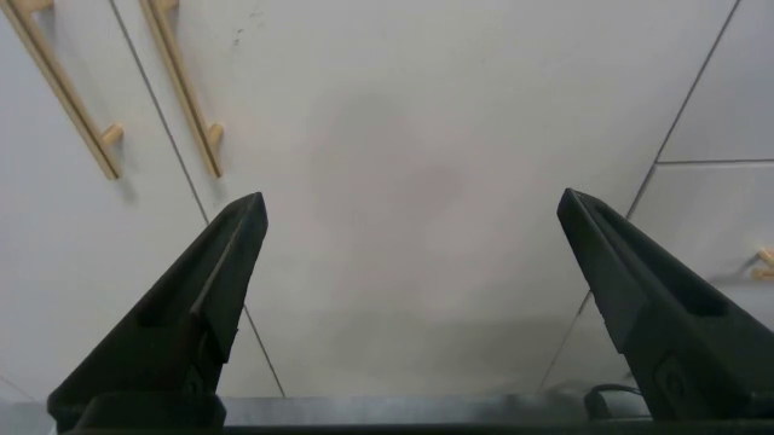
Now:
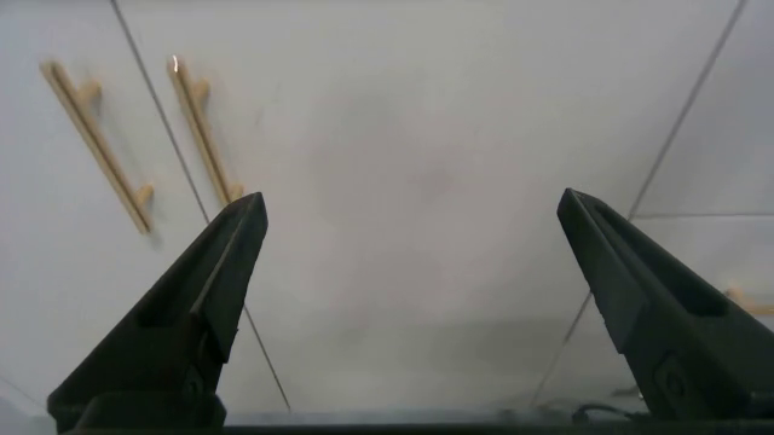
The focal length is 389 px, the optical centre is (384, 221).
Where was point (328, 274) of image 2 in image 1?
[328, 267]
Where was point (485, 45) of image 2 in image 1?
[490, 17]
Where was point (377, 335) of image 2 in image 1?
[379, 331]
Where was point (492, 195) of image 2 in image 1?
[497, 179]
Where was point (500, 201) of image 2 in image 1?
[505, 186]
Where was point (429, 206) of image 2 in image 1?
[432, 191]
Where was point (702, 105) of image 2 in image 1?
[713, 81]
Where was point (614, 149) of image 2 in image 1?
[623, 129]
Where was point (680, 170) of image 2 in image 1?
[690, 152]
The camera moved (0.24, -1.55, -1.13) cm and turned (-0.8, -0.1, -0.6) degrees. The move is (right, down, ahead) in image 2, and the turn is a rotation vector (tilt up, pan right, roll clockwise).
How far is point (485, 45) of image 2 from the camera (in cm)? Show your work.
In image 1: (490, 17)
Lens distortion: small
With the camera's turn undone = (490, 17) rotated by (0.8, 0.1, 0.6) degrees = (494, 11)
Parallax in y = 11 - 45 = -34 px
Pixels from centre = 11 - 221 = -210 px
Depth = (focal length * move down - pixels from centre * move ahead) / parallax = (389 * (-1.55) - (-210) * (-1.13)) / (-34) = (-602.95 - 237.3) / (-34) = -840.25 / (-34) = 24.7 cm
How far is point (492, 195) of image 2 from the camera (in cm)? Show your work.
In image 1: (497, 179)
Lens distortion: small
With the camera's turn undone = (497, 179) rotated by (0.8, 0.1, 0.6) degrees = (498, 175)
Parallax in y = 175 - 195 = -20 px
Pixels from centre = 175 - 221 = -46 px
Depth = (focal length * move down - pixels from centre * move ahead) / parallax = (389 * (-1.55) - (-46) * (-1.13)) / (-20) = (-602.95 - 51.98) / (-20) = -654.93 / (-20) = 32.7 cm
